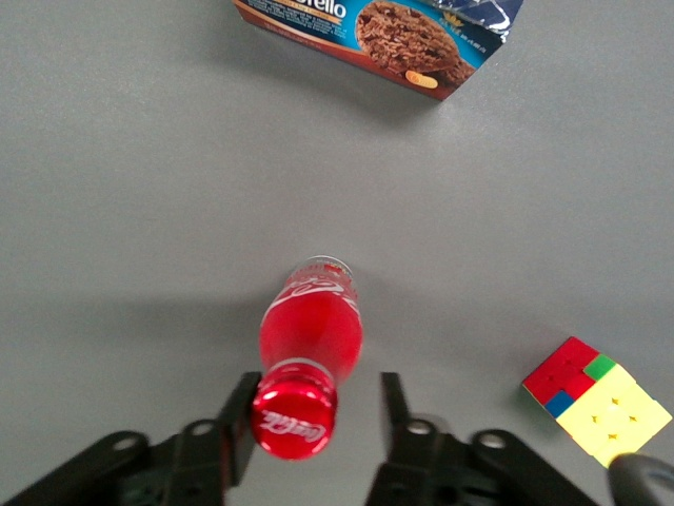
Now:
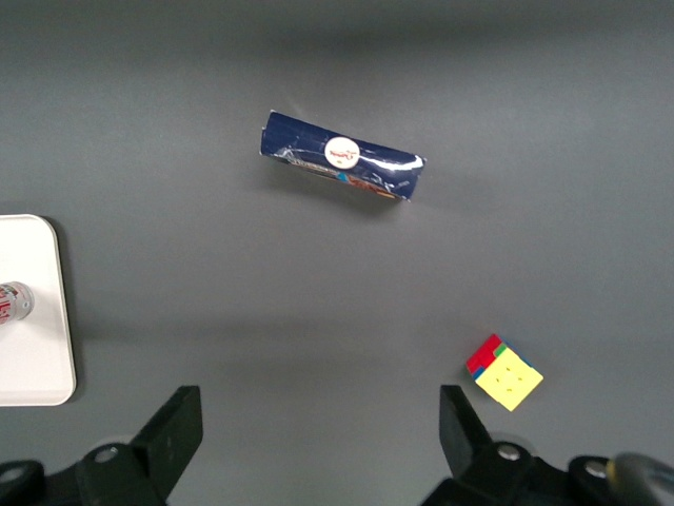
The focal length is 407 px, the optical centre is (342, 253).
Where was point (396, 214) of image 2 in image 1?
[431, 125]
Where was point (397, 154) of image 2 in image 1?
out of view
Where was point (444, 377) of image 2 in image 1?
[488, 405]
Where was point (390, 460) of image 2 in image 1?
out of view
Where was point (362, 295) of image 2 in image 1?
[363, 262]
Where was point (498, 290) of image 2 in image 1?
[586, 266]
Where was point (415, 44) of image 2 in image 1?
out of view
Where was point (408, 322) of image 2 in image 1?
[435, 310]
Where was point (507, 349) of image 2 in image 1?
[616, 368]
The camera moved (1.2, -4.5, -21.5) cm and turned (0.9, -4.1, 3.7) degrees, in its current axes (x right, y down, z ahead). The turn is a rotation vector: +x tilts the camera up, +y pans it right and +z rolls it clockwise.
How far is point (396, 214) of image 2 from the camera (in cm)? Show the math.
Same point in image 1: (431, 125)
Lens distortion: small
Corrected for the turn = (431, 125) rotated by (-0.9, 4.1, -3.7) degrees = (453, 123)
Shift in y = 123 - 214 = -91 px
Pixels from centre = 123 - 253 = -130 px
Depth = (focal length · move down - pixels from centre · move ahead) / shift = (407 · (-4.5) - (-130) · (-21.5)) / (-91) = (-1831.5 - 2795) / (-91) = -4626.5 / (-91) = 50.8 cm
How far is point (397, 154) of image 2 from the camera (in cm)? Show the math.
Same point in image 1: out of view, so can't triangulate
Depth by eye ≈ 37.9 cm
